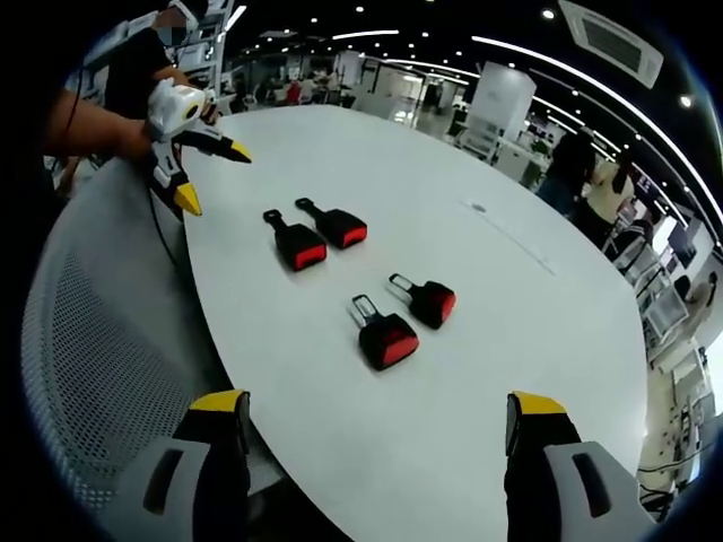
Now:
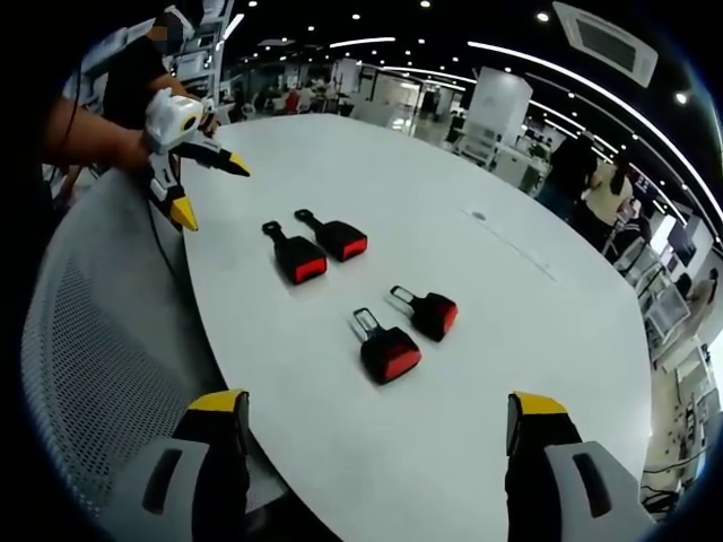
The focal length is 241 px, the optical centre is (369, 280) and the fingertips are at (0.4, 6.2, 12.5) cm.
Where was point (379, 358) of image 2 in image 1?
[377, 344]
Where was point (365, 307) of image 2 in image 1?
[364, 294]
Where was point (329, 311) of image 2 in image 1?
[328, 297]
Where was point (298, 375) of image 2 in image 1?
[297, 361]
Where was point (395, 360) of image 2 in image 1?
[393, 346]
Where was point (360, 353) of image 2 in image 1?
[359, 339]
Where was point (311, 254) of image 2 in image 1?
[311, 241]
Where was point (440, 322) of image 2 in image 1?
[438, 310]
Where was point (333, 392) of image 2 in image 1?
[332, 378]
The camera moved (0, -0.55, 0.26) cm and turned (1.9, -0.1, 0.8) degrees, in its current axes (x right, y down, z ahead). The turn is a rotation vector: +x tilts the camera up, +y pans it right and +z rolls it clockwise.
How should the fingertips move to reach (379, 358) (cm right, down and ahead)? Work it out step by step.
In image 1: (377, 344)
Lens distortion: small
Without the rotation = (377, 344) rotated by (-1.9, 0.1, -0.8) degrees = (378, 353)
Shift in y = 353 - 358 = -5 px, too small to triangulate
Depth ≈ 22.8 cm
Right of the camera ≈ 1.0 cm
Down from the camera ≈ 7.6 cm
Offset = (right, down, depth) - fingertips = (1.0, 7.6, 22.8) - (0.4, 6.2, 12.5) = (0.6, 1.4, 10.3) cm
Between the fingers? no
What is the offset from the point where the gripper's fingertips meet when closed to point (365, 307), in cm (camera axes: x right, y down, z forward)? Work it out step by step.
In image 1: (364, 294)
Lens distortion: small
Without the rotation = (364, 294) rotated by (-1.9, 0.1, -0.8) degrees = (365, 302)
Shift in y = 302 - 307 = -5 px, too small to triangulate
Depth ≈ 30.1 cm
Right of the camera = (x - centre x) × depth / focal length = (365 - 369) × 30.1 / 241 = -0.5 cm
Down from the camera = (y - centre y) × depth / focal length = (307 - 280) × 30.1 / 241 = 3.4 cm
Offset = (right, down, depth) - fingertips = (-0.5, 3.4, 30.1) - (0.4, 6.2, 12.5) = (-0.9, -2.8, 17.6) cm
Between the fingers? no
